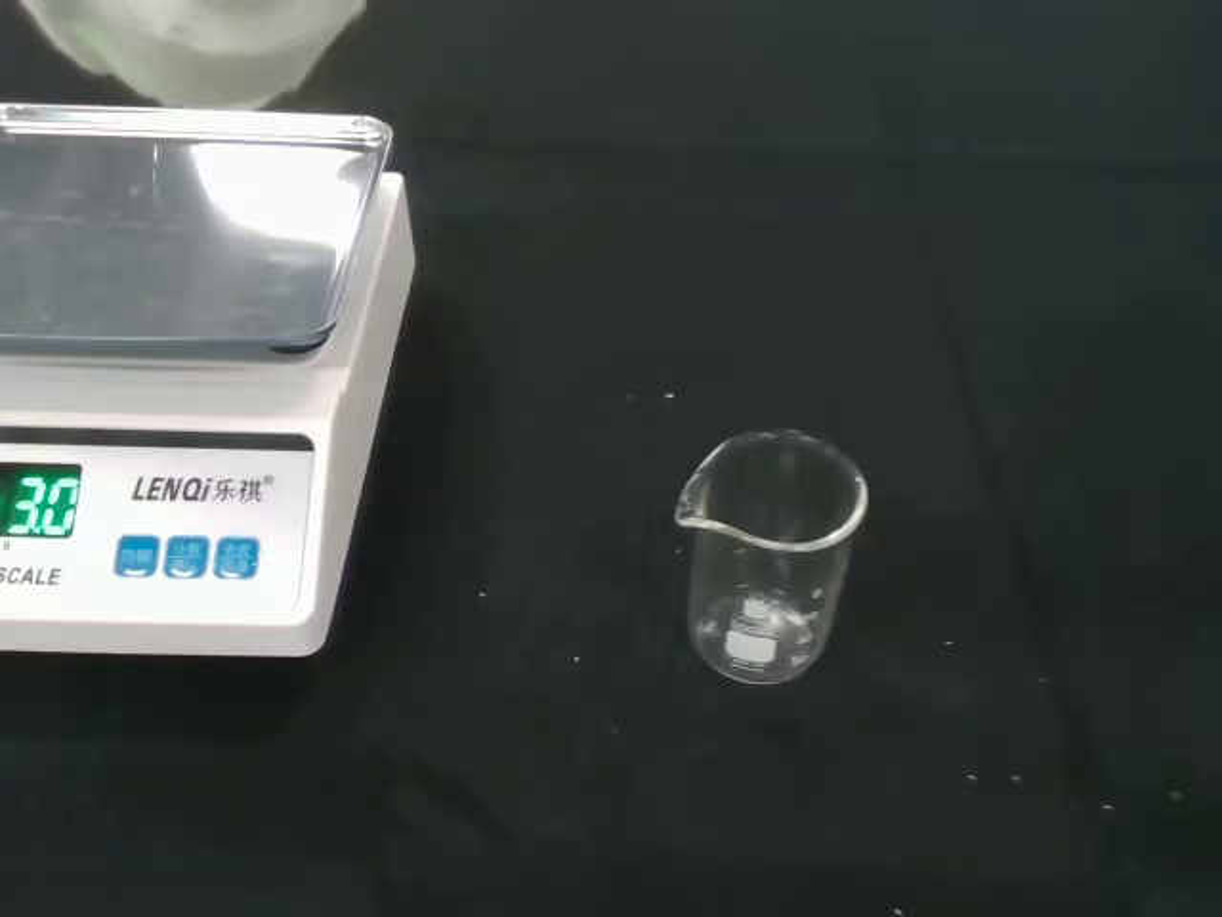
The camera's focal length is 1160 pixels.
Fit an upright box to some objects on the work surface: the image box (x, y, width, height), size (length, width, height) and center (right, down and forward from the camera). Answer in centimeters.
clear glass beaker: [676, 430, 193, 254]; [5.4, 5.1, 7.6]; [5.1, 3.5, 39.3] cm

